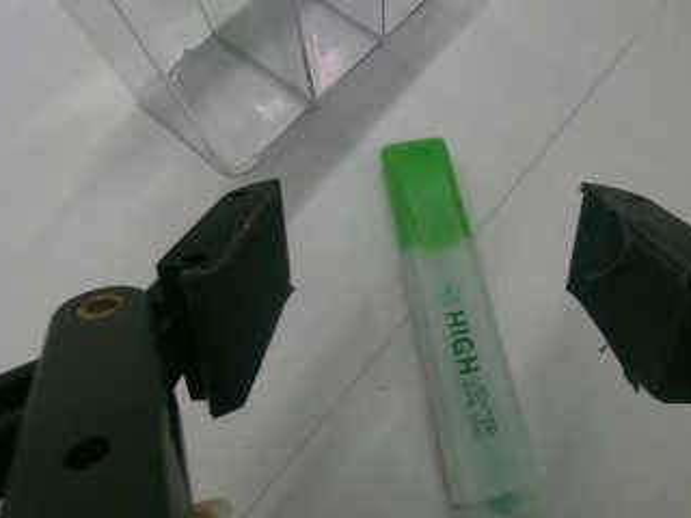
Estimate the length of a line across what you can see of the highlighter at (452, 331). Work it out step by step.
Actual size ≈ 2.3 cm
Opposite edges: (419, 338), (495, 323)
Size in pixels = √((495 - 419)² + (338 - 323)²) = 77 px
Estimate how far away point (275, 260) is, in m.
0.101
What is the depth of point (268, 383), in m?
0.147
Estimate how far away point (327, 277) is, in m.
0.159
